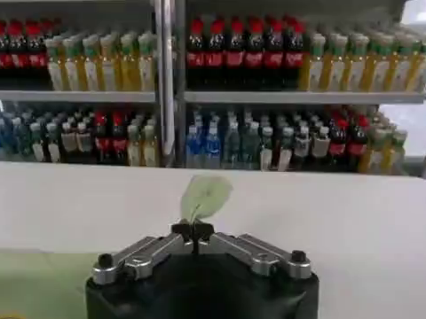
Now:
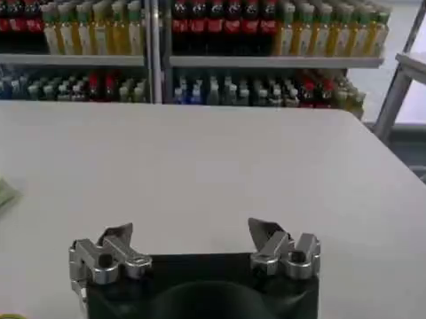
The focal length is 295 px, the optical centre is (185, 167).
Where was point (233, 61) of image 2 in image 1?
[255, 97]
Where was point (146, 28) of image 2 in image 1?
[158, 62]
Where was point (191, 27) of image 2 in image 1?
[207, 60]
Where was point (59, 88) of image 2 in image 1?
[63, 125]
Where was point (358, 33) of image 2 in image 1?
[398, 65]
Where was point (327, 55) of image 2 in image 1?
[362, 90]
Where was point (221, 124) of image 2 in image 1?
[259, 203]
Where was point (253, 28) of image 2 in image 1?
[277, 61]
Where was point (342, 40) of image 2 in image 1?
[379, 73]
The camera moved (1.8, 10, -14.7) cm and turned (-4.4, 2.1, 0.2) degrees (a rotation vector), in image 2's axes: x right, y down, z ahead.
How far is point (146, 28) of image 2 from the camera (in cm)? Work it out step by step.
In image 1: (158, 62)
Lens distortion: small
Without the rotation = (158, 62) rotated by (4.4, -2.1, -0.2) degrees = (146, 35)
Parallax in y = 35 - 28 = 7 px, too small to triangulate
Depth ~ 111.3 cm
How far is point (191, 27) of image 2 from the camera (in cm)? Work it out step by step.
In image 1: (207, 60)
Lens distortion: small
Without the rotation = (207, 60) rotated by (4.4, -2.1, -0.2) degrees = (196, 34)
Parallax in y = 34 - 27 = 7 px, too small to triangulate
Depth ~ 121.0 cm
